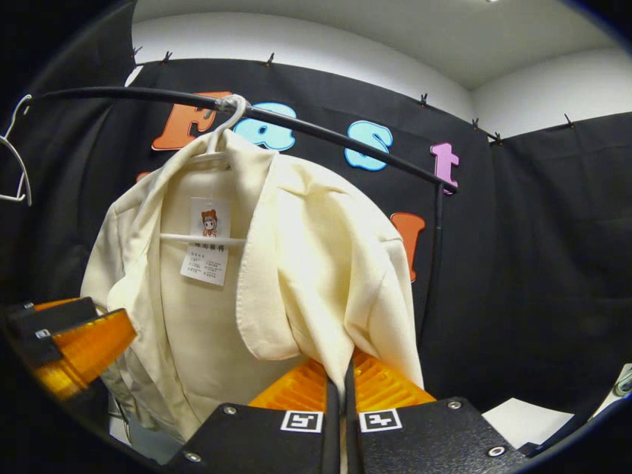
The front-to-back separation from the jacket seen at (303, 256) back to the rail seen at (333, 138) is 0.174 m.
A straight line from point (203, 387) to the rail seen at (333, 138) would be 0.426 m long.
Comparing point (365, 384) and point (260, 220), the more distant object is point (260, 220).
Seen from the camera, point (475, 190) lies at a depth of 1.000 m.
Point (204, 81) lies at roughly 0.773 m from the camera.
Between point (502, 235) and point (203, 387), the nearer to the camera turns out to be point (203, 387).
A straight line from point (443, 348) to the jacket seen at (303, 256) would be 1.134 m long.
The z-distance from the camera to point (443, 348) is 0.917 m.
